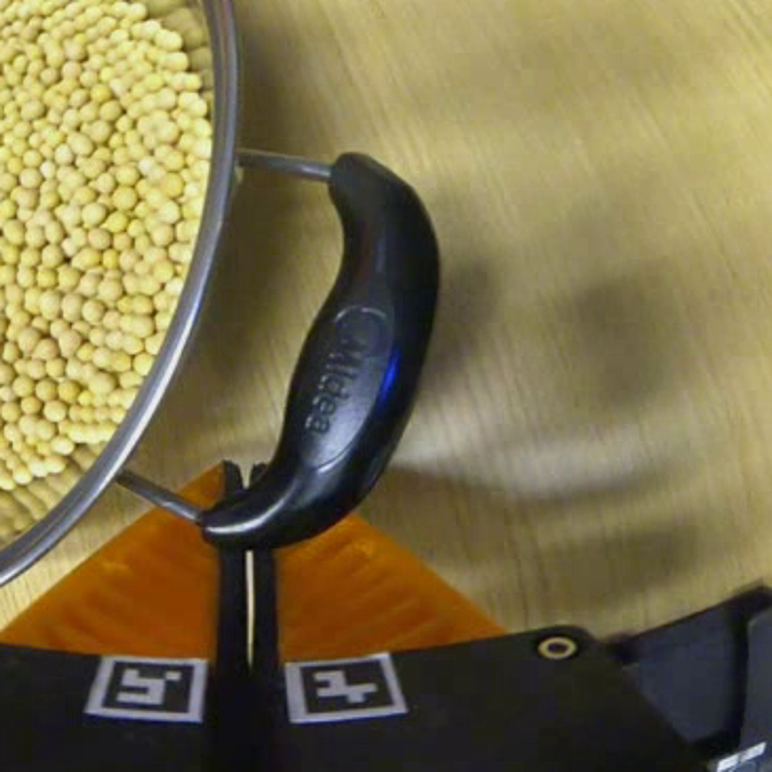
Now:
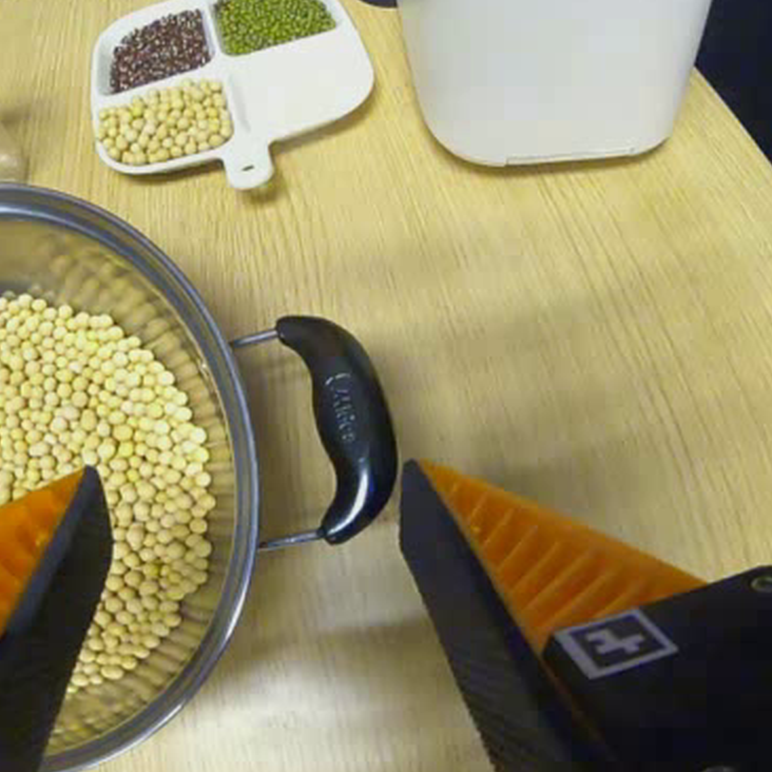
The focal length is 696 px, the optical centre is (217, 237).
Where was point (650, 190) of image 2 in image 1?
out of view
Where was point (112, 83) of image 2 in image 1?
out of view
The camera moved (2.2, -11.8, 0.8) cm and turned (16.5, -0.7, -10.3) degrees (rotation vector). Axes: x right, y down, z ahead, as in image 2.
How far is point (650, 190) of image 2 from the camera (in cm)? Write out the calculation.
Same point in image 1: out of view, so can't triangulate
Depth ≈ 26.0 cm
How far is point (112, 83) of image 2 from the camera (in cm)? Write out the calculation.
Same point in image 1: out of view, so can't triangulate
Depth ≈ 38.9 cm
